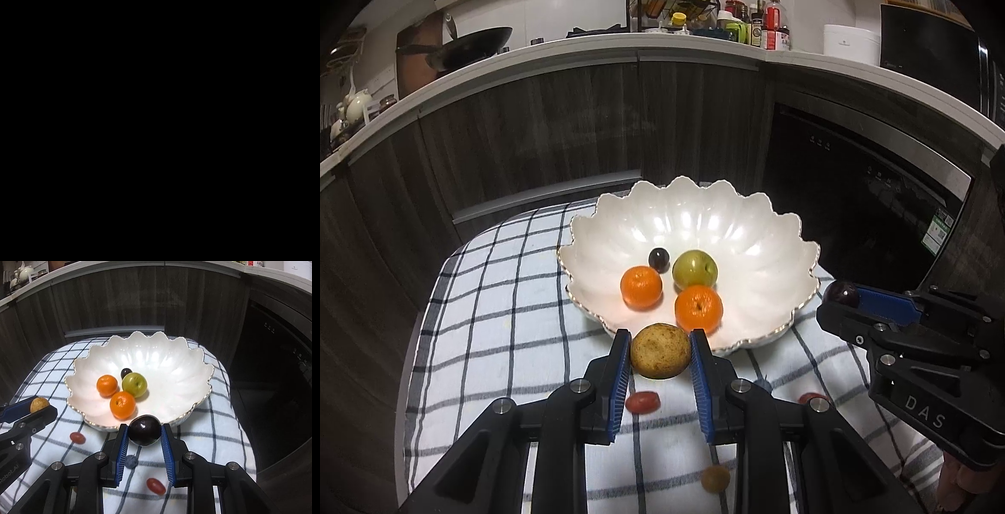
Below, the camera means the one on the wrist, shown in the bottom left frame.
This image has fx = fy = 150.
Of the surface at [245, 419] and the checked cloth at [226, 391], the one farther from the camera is the surface at [245, 419].
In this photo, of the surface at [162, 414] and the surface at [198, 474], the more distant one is the surface at [162, 414].
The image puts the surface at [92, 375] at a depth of 31 cm.
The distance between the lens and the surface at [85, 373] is 30 cm.
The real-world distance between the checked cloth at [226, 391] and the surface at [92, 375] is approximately 31 cm.
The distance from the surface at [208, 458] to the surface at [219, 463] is 2 cm.
